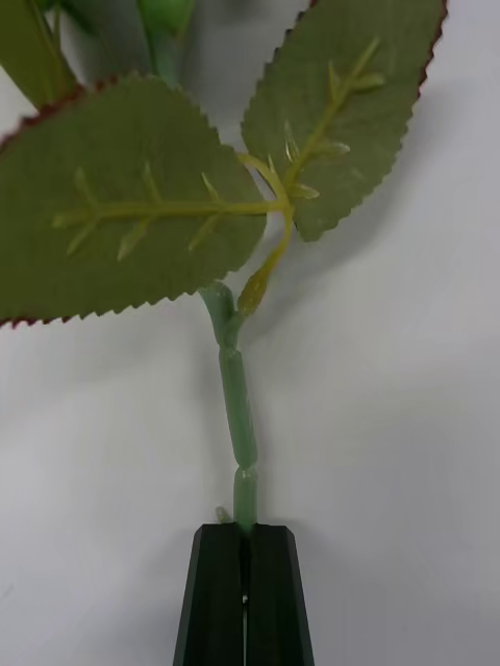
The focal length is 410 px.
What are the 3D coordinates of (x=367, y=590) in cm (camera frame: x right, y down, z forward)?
(3.3, 7.1, 11.2)

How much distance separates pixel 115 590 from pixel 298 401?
0.243 feet

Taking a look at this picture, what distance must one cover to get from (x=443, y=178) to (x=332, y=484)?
0.087 meters

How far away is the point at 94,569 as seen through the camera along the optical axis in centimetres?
11.3

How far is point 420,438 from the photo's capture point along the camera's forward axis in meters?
0.110

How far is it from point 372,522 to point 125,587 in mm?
71

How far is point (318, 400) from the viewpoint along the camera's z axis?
0.110 meters

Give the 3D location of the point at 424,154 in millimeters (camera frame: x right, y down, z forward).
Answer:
(46, -47, 105)

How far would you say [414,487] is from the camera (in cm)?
10.9

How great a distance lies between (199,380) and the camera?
0.110 m

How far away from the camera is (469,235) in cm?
10.8

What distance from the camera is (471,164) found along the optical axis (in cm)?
10.6

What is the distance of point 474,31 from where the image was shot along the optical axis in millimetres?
102

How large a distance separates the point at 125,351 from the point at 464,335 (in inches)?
3.59

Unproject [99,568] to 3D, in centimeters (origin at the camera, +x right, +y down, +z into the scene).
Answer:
(-4.1, 6.6, 11.3)

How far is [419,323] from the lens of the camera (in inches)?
4.31

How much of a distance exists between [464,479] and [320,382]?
0.157 ft

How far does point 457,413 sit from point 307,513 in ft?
0.161
